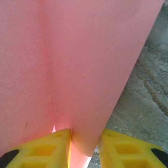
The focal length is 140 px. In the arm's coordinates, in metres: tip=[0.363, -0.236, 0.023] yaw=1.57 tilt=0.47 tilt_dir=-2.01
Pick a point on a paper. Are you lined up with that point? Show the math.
Paper: at (74, 63)
Where the gripper would land: (84, 135)
Gap right in the image ≈ -0.005 m
Gap up in the image ≈ 0.049 m
Image right, in the arm's axes = (cos(yaw), sin(yaw)) = (cos(1.57), sin(1.57)) = (0.001, 1.000)
Image up, in the arm's axes = (-sin(yaw), cos(yaw)) = (-1.000, 0.001)
Move = gap right * image right + gap up * image up = -0.005 * (0.001, 1.000) + 0.049 * (-1.000, 0.001) = (-0.049, -0.005) m
Goal = tip + move = (0.363, -0.236) + (-0.049, -0.005) = (0.314, -0.241) m
Length of the move = sqrt((-0.049)^2 + (-0.005)^2) = 0.049 m
Lined up (within 0.02 m)? 0.049 >= 0.02, so no
